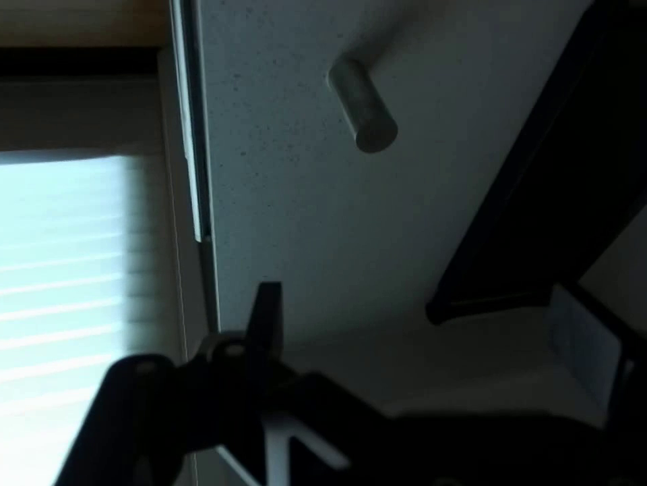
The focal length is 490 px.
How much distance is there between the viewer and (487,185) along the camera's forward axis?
1.833ft

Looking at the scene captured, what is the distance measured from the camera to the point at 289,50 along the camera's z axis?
1.219 feet

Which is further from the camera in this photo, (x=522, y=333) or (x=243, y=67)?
(x=522, y=333)

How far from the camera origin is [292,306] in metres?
0.65

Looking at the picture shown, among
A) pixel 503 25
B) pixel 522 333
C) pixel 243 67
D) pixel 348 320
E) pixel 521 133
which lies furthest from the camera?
pixel 522 333

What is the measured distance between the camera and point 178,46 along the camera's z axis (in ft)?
1.21

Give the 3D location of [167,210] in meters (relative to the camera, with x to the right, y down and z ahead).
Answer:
(-0.315, -0.066, 0.995)

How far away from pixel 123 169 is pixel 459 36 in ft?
2.75

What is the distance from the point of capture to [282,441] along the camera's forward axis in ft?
0.31

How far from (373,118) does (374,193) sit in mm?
182

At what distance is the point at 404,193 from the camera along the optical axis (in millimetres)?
532

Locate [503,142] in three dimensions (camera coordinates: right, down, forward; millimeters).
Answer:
(184, -103, 510)

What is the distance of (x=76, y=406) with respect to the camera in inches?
28.66

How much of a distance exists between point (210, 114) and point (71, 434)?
557 millimetres

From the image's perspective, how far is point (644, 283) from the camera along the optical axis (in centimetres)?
74.2

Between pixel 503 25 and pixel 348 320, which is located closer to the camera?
pixel 503 25

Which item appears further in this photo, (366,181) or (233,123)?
(366,181)

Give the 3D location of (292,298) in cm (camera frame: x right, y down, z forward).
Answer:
(-3.9, 7.1, 63.3)

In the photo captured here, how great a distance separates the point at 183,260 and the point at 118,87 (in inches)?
25.20

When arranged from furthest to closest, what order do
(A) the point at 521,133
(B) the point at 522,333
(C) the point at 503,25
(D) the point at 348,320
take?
(B) the point at 522,333 > (D) the point at 348,320 > (A) the point at 521,133 > (C) the point at 503,25

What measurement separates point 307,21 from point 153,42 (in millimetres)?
1017

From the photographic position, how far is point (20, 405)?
71.5cm

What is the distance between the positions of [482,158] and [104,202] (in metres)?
0.76
